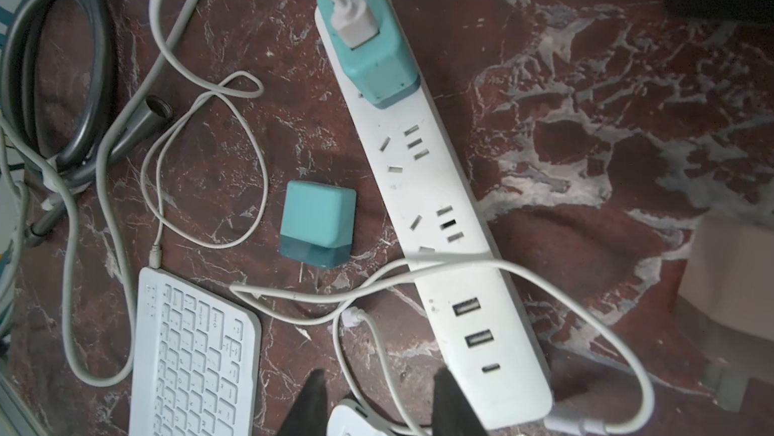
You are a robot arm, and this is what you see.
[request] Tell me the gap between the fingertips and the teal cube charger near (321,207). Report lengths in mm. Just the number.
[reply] 116
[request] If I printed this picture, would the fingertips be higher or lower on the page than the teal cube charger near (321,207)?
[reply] Lower
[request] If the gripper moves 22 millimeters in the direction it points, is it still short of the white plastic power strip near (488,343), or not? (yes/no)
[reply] Yes
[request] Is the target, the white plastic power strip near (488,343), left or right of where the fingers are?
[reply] right
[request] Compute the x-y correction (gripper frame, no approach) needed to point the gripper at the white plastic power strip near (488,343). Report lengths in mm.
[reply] right 50 / down 39
